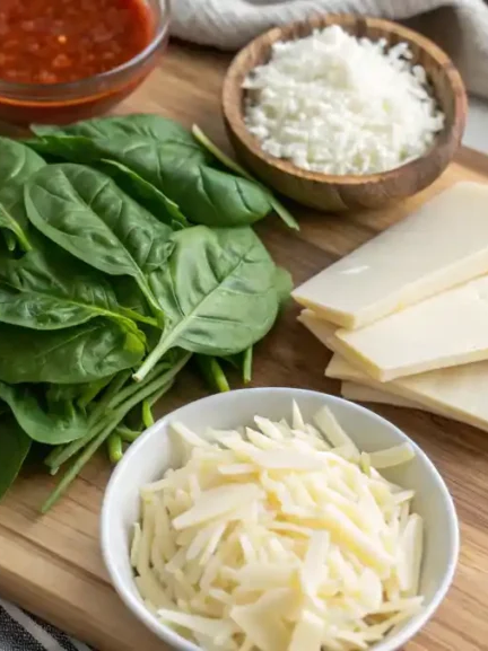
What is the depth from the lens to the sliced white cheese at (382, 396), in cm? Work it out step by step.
Edges: (341, 388), (425, 410)
Real size parallel to the image plane ≈ 3.0 cm
Size in the image = √((425 − 341)² + (410 − 388)²) = 87 px
Focal length ≈ 2080 px
Depth = focal length × real size ÷ size in the image = 2080 × 3.0 ÷ 87 = 71.7 cm
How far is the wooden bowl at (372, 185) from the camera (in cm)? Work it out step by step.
Edges: (221, 112), (466, 112)
Real size parallel to the image plane ≈ 9.0 cm
Size in the image = 466 − 221 = 245 px
Depth = focal length × real size ÷ size in the image = 2080 × 9.0 ÷ 245 = 76.4 cm
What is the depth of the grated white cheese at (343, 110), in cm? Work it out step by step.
Edges: (243, 114), (443, 113)
Real size parallel to the image plane ≈ 7.4 cm
Size in the image = √((443 − 243)² + (114 − 113)²) = 200 px
Depth = focal length × real size ÷ size in the image = 2080 × 7.4 ÷ 200 = 77.0 cm
